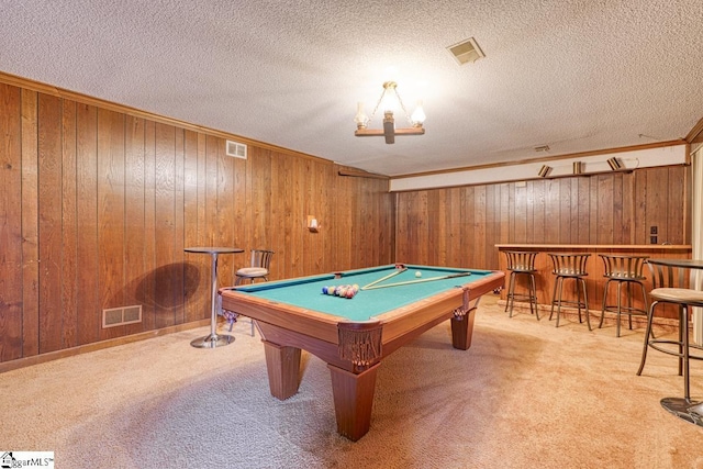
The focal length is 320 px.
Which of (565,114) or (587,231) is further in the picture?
(587,231)

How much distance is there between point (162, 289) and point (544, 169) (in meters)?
5.34

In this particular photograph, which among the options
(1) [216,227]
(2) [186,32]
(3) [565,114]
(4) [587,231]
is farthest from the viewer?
(4) [587,231]

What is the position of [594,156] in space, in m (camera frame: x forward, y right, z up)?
(4.48, 3.46, 1.11)

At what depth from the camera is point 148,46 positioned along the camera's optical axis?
2.01 m

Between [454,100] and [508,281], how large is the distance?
110 inches

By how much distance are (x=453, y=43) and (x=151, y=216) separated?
307cm

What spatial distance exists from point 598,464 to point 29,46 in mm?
3890

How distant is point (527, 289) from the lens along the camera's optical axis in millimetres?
4406

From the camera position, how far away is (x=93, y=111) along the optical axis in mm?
2801

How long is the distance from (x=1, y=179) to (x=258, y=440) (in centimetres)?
273

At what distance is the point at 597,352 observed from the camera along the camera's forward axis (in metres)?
2.79

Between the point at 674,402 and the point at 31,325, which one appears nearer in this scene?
the point at 674,402

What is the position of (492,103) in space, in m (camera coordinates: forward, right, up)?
(2.86, 1.28, 1.19)

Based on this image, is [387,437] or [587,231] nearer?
[387,437]

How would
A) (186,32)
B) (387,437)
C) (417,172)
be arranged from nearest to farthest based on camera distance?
(387,437) → (186,32) → (417,172)

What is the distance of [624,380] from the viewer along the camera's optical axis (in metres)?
2.23

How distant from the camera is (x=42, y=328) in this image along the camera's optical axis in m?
2.54

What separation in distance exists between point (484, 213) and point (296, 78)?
418 cm

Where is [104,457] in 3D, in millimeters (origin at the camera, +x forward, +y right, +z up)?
(1443, -1129, -1021)

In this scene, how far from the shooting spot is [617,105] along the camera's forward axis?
9.47ft

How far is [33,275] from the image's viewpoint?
251 centimetres

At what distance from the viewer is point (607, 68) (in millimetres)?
2236
